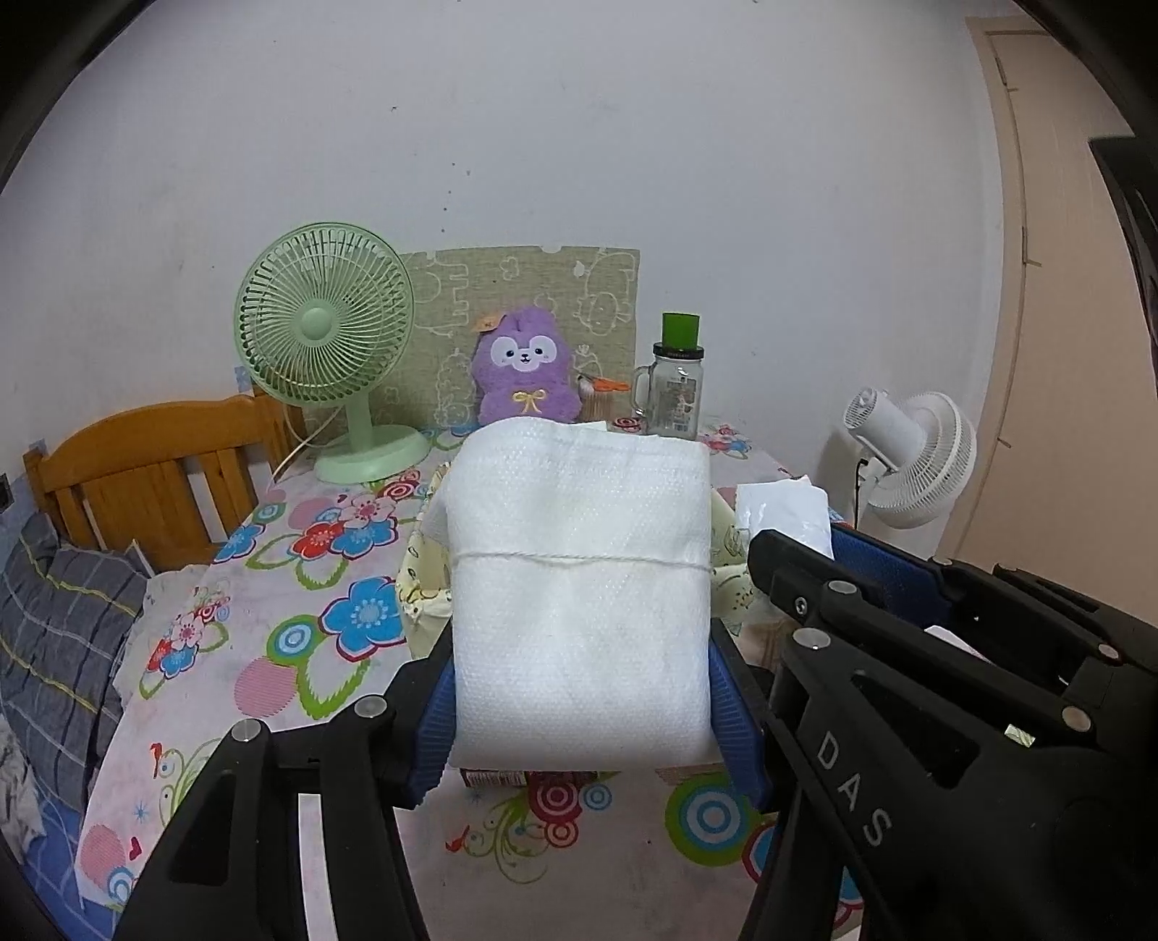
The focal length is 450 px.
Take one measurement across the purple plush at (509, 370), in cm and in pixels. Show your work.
Physical span ~ 13.5 cm
Endpoints: (474, 376), (570, 361)
Span in the image = sqrt((570 - 474)**2 + (376 - 361)**2) = 97 px
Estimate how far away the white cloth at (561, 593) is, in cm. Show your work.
Physical span ~ 6.0 cm
Endpoints: (453, 594), (708, 592)
Span in the image = sqrt((708 - 453)**2 + (594 - 592)**2) = 255 px
Distance = focal length * physical span / span in the image = 450 * 6.0 / 255 = 10.6 cm
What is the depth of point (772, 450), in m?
0.83
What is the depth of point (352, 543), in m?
0.40
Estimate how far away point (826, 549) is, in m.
0.12
